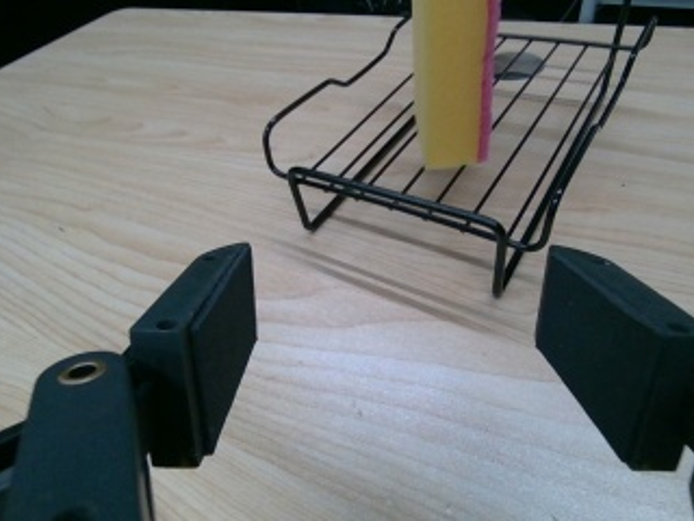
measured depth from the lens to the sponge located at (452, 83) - 8in
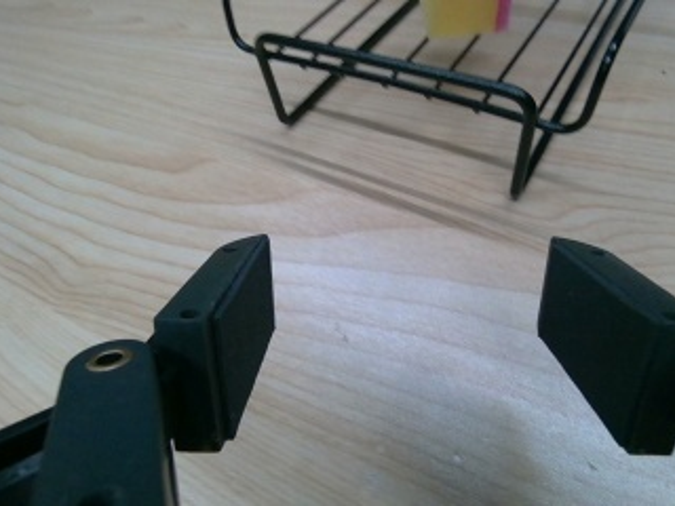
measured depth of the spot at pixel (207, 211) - 7in
